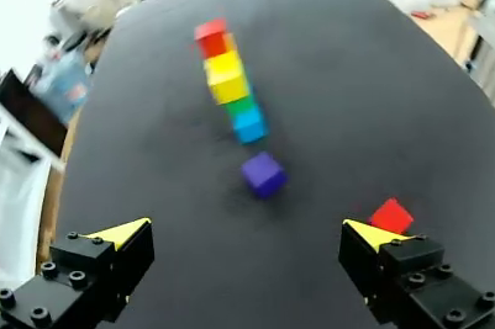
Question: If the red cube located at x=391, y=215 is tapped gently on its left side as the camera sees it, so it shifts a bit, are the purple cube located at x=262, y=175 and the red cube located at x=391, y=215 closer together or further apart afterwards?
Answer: Further apart.

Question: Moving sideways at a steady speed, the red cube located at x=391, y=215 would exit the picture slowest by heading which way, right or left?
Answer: Left.

